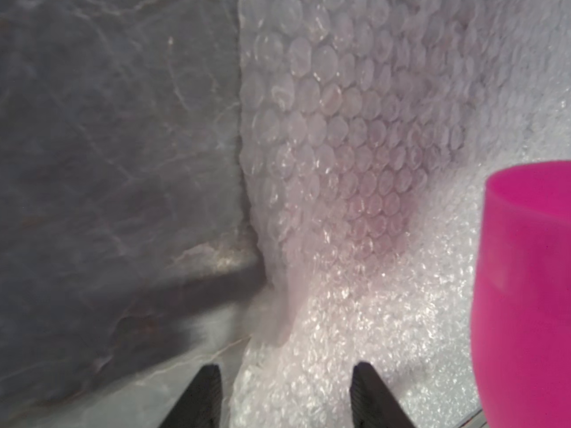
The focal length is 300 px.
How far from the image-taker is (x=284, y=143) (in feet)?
0.33

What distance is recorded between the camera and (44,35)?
6.5cm

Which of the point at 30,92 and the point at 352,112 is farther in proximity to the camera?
the point at 352,112

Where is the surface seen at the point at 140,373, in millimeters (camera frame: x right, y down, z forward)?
(-49, 50, 99)

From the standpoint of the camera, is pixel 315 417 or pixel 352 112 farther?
pixel 315 417

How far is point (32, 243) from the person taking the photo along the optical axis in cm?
7.4

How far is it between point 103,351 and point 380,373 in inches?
5.82

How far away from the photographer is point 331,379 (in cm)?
15.2

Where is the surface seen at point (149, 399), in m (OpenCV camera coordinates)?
(-0.048, 0.061, 0.103)

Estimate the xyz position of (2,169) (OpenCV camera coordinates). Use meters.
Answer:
(-0.065, -0.010, 0.067)

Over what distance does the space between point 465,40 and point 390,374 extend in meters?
0.17

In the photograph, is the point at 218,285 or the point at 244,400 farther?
the point at 244,400

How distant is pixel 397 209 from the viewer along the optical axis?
14.0cm

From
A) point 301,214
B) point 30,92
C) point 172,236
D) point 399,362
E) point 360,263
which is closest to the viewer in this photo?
point 30,92

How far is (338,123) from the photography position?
108mm

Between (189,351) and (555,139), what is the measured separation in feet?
0.82

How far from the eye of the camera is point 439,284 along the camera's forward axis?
178 mm

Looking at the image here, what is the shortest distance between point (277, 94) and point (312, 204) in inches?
1.59

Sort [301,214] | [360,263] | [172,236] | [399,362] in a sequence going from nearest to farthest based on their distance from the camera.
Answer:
[172,236]
[301,214]
[360,263]
[399,362]

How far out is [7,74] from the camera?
6.3cm

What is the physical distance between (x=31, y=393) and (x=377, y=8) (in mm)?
155

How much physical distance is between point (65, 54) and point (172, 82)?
0.078 feet

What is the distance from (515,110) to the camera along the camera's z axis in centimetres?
16.5
